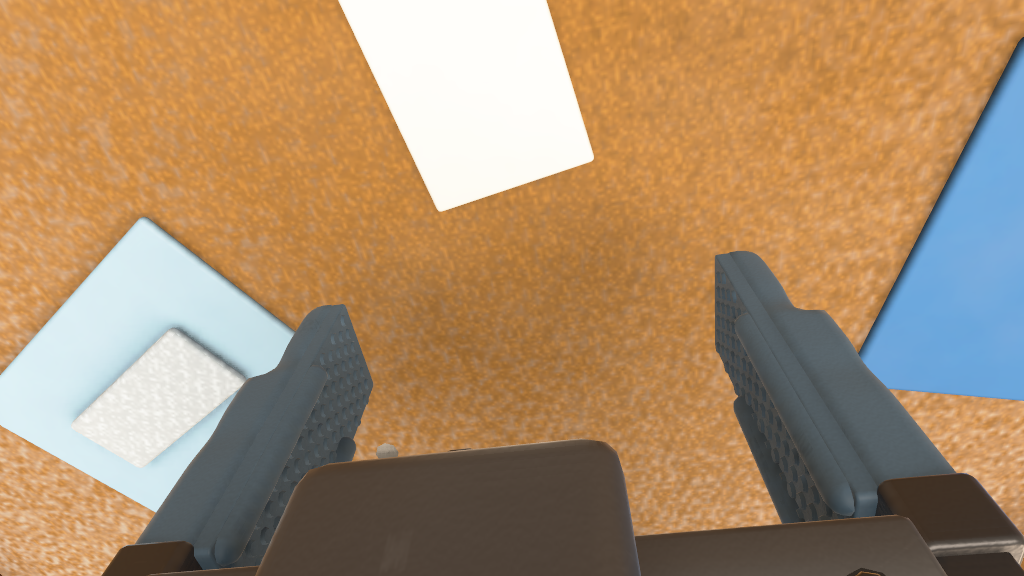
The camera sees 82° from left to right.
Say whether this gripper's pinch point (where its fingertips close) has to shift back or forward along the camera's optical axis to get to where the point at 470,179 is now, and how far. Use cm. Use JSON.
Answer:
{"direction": "forward", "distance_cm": 3.5}

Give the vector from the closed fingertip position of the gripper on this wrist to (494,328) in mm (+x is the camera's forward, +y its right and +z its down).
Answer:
(69, -12, 6)

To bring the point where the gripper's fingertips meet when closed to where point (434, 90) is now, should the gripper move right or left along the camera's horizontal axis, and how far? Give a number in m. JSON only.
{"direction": "left", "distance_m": 0.028}

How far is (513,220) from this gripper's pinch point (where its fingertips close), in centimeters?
5.5

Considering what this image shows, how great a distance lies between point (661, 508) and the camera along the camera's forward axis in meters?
0.28

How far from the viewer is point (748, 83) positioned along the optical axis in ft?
0.58

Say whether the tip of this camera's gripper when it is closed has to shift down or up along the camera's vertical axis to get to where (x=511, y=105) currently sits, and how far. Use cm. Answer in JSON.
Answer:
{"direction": "up", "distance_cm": 6.5}

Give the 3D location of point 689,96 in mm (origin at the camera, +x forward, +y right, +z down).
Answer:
(179, 54, -58)

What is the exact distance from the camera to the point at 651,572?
65mm

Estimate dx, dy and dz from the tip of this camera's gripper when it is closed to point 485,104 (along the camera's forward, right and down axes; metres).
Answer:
(0.022, -0.013, -0.065)

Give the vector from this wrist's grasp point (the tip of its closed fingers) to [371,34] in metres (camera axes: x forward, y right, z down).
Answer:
(0.012, -0.045, -0.082)

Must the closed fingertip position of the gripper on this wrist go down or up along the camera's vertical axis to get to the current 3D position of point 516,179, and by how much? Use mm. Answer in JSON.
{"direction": "up", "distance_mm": 45}

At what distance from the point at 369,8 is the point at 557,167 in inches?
2.82

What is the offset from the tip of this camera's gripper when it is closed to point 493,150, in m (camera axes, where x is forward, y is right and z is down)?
(0.029, -0.011, -0.053)

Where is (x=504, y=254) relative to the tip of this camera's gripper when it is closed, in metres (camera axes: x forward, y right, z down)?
(0.052, -0.008, -0.021)

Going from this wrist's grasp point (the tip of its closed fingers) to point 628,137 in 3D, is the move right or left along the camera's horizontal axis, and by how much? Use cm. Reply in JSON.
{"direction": "right", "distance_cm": 3.1}

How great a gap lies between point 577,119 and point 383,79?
0.06 m

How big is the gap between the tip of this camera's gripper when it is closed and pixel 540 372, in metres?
0.08

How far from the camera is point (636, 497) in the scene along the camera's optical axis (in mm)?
276

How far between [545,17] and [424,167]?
2.30 inches
